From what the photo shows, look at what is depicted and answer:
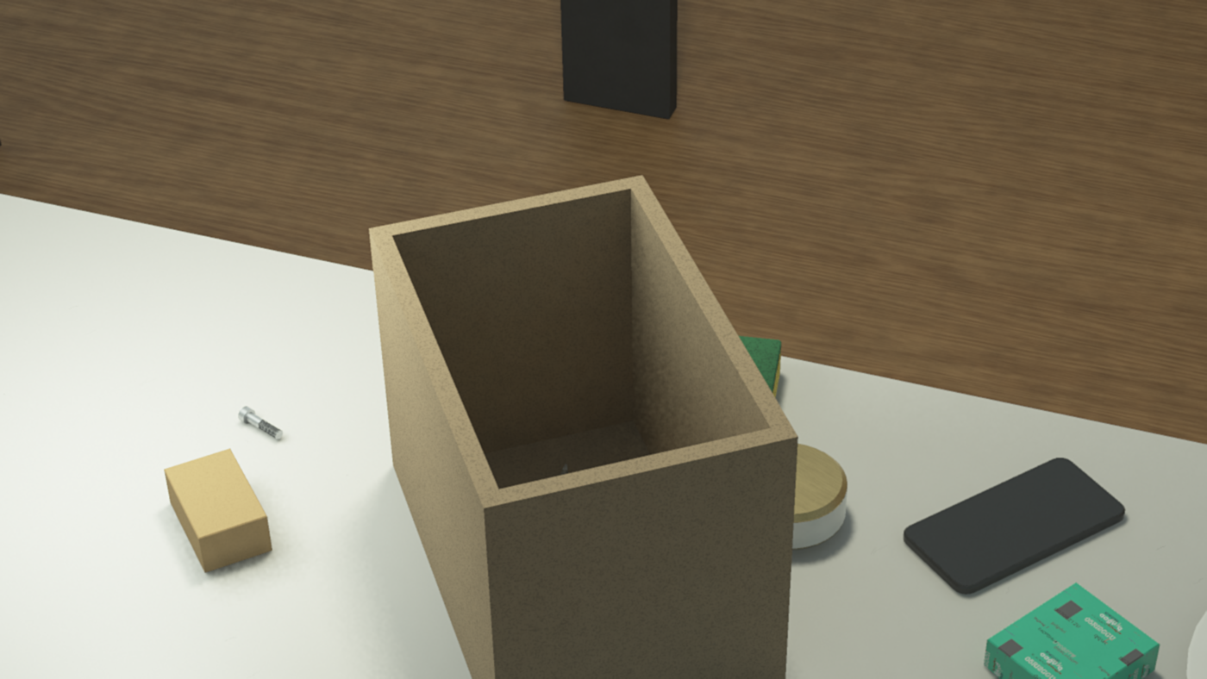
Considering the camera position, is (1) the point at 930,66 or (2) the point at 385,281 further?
(1) the point at 930,66

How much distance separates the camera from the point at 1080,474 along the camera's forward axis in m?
1.643

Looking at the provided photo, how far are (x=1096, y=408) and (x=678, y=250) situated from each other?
1.613m

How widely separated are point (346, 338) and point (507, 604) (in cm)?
48.2

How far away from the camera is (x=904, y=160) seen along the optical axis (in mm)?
3468

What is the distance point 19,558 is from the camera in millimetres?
1602

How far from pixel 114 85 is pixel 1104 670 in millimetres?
2571

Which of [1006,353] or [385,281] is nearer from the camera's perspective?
[385,281]

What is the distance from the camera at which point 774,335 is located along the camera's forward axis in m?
3.130

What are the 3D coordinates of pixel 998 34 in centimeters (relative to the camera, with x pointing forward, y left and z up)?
(376.0, -67.0, 51.7)

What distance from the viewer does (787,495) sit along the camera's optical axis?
4.552 ft

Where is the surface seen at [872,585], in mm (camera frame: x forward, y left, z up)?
(1567, -190, -174)

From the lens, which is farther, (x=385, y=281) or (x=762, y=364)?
(x=762, y=364)

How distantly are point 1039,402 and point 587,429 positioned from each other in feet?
4.729

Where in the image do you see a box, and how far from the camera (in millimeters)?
(1072, 642), 1485 millimeters

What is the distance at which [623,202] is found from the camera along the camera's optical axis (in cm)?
157.7

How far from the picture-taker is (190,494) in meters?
1.601

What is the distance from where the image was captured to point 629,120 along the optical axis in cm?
357.1
